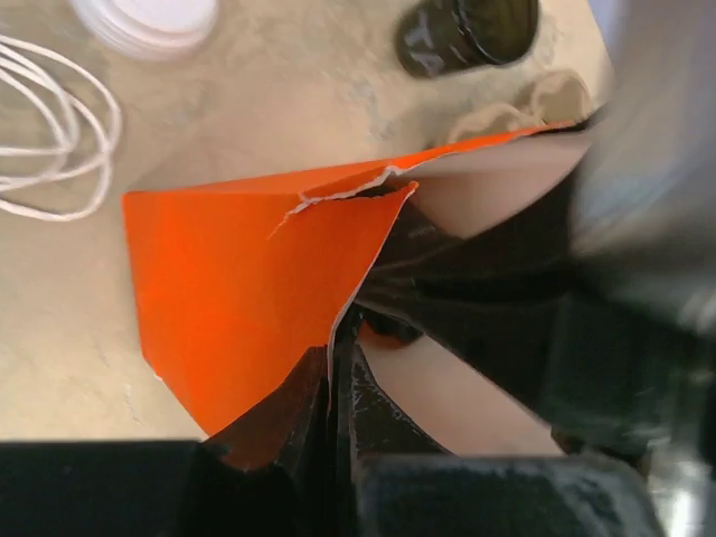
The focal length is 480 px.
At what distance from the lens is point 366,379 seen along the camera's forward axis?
0.111m

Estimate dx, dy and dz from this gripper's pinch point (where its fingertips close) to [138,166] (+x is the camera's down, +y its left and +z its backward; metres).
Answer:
(-0.096, 0.142, -0.178)

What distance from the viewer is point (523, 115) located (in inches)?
17.32

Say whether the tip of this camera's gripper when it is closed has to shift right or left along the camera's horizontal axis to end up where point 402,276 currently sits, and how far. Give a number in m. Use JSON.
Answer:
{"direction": "right", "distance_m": 0.021}

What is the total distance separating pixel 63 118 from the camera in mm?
299

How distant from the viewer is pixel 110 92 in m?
0.314

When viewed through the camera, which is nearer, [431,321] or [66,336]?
[431,321]

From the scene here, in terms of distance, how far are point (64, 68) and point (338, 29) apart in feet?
0.684

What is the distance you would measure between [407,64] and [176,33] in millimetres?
202

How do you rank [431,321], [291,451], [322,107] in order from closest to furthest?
[291,451]
[431,321]
[322,107]

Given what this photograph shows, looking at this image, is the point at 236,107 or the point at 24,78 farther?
the point at 236,107

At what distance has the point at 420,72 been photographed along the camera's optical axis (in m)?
0.425

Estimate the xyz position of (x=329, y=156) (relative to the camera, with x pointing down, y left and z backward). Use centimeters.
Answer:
(-9.4, 2.4, -40.4)

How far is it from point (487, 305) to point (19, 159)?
0.302m

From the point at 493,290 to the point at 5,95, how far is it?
1.030 feet

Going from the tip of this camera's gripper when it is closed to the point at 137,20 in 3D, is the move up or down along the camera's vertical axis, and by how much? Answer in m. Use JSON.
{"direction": "up", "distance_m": 0.177}

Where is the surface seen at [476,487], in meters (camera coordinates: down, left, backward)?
(0.015, -0.008, -0.032)

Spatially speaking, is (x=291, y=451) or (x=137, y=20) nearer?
(x=291, y=451)

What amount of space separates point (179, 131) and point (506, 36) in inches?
10.87

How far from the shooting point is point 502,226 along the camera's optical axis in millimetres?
117

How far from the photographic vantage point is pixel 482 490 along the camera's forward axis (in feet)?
0.104

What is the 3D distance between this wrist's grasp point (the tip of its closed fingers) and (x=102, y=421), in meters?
0.255

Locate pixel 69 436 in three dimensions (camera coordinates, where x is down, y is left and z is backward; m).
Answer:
(0.111, 0.190, -0.314)

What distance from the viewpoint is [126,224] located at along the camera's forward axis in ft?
1.038

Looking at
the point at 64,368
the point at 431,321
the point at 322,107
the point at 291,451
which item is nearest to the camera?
the point at 291,451

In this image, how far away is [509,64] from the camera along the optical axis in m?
0.367

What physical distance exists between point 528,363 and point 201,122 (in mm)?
318
